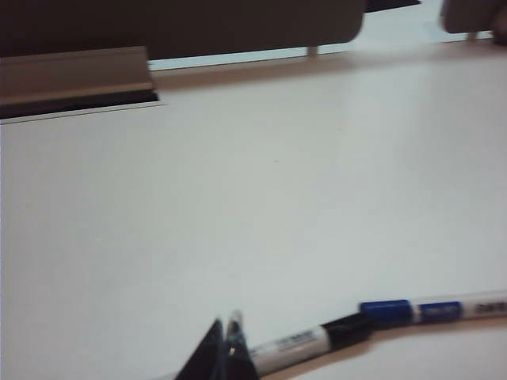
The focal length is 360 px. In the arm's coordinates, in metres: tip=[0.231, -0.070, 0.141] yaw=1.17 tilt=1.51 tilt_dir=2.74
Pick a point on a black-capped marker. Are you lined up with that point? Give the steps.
Black-capped marker: pixel (304, 344)
Spot straight below the gripper: below the image
Error right in the image ≈ 0.030 m
Error up in the image ≈ 0.069 m
Image right, in the arm's axes = (cos(yaw), sin(yaw)) = (cos(1.17), sin(1.17)) = (0.390, 0.921)
Image up, in the arm's axes = (-sin(yaw), cos(yaw)) = (-0.921, 0.390)
Move = error right × image right + error up × image up = 0.030 × (0.390, 0.921) + 0.069 × (-0.921, 0.390) = (-0.052, 0.055) m
New position = tip + move = (0.231, -0.070) + (-0.052, 0.055) = (0.179, -0.015) m
Length of the move = √((-0.052)² + 0.055²) = 0.076 m
Lined up (within 0.02 m)? 0.076 ≥ 0.02, so no
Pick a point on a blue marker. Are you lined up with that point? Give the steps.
Blue marker: pixel (432, 311)
Spot straight below the gripper: below the image
Error right in the image ≈ 0.112 m
Error up in the image ≈ 0.092 m
Image right, in the arm's axes = (cos(yaw), sin(yaw)) = (cos(1.17), sin(1.17)) = (0.390, 0.921)
Image up, in the arm's axes = (-sin(yaw), cos(yaw)) = (-0.921, 0.390)
Move = error right × image right + error up × image up = 0.112 × (0.390, 0.921) + 0.092 × (-0.921, 0.390) = (-0.041, 0.139) m
New position = tip + move = (0.231, -0.070) + (-0.041, 0.139) = (0.190, 0.069) m
Length of the move = √((-0.041)² + 0.139²) = 0.145 m
Lined up (within 0.02 m)? 0.145 ≥ 0.02, so no
